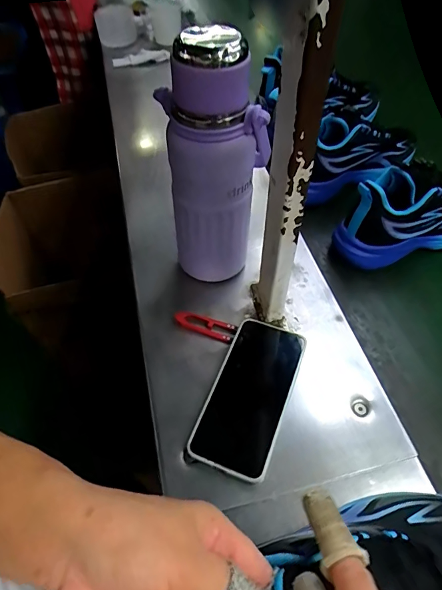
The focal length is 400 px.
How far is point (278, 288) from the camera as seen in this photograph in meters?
0.411

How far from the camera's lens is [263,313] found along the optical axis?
0.457m

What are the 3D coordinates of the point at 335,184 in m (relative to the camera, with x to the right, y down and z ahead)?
(0.178, -0.171, 0.614)

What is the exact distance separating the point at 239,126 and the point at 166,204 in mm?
217

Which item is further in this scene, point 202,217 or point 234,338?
point 234,338

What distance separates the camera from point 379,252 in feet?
1.706

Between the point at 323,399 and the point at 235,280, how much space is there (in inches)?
7.26

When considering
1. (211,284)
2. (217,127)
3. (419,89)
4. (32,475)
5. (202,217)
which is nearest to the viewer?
(32,475)

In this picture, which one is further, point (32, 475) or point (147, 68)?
point (147, 68)

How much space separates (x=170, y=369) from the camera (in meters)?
0.432

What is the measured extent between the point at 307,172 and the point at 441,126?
0.821 metres

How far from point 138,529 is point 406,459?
28.2 centimetres

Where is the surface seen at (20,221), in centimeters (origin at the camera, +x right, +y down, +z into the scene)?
(-58.0, -21.3, 115.0)

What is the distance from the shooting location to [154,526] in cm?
19.0

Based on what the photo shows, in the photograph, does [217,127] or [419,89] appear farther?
[419,89]

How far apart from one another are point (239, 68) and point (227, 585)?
13.89 inches

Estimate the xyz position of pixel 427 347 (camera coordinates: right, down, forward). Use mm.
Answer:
(249, 63, 478)

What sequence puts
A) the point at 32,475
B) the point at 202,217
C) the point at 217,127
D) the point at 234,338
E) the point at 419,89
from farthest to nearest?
the point at 419,89
the point at 234,338
the point at 202,217
the point at 217,127
the point at 32,475

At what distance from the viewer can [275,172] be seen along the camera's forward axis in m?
0.339

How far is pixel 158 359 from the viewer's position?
0.445 meters

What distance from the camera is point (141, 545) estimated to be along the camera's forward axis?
18.4cm

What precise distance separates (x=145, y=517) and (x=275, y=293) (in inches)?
10.53

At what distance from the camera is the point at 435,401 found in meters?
0.434
